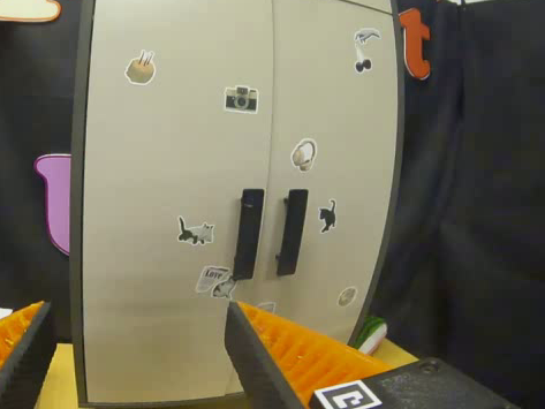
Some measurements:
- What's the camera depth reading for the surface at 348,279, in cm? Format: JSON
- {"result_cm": 62.7}
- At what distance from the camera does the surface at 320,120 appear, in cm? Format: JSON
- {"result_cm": 52.0}
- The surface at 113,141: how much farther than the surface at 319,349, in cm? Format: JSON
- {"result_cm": 27.7}
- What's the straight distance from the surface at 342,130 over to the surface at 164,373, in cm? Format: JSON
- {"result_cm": 51.1}
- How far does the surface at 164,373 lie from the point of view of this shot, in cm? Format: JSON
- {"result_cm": 53.3}
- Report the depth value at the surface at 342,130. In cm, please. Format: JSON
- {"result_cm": 54.1}
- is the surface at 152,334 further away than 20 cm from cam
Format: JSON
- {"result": true}
